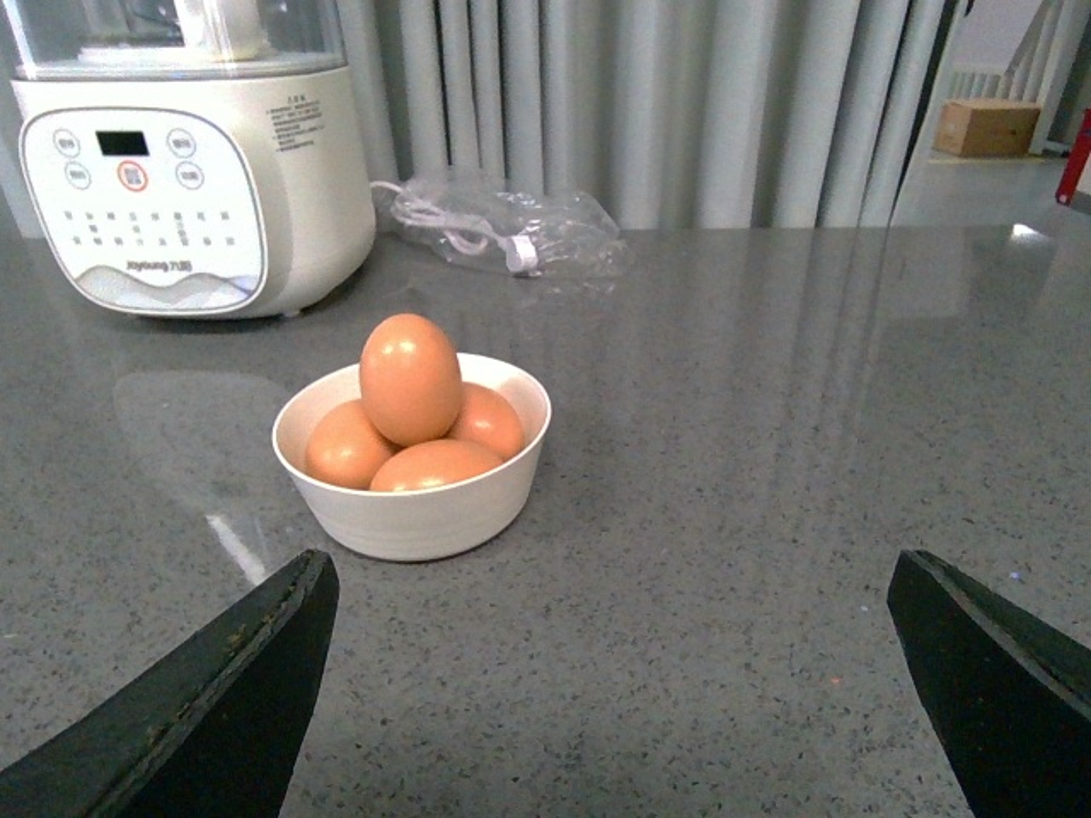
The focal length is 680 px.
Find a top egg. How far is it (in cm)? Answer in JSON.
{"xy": [411, 375], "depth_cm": 26.8}
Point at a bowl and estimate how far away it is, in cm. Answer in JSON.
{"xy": [430, 524], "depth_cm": 25.5}
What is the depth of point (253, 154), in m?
0.410
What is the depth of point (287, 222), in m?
0.444
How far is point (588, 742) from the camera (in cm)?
20.8
